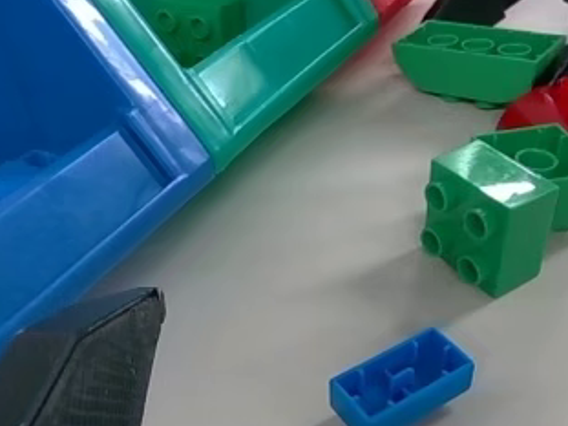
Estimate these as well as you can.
Determine whether the larger green block seen at (492, 209) is wider than 2 inches. -> No.
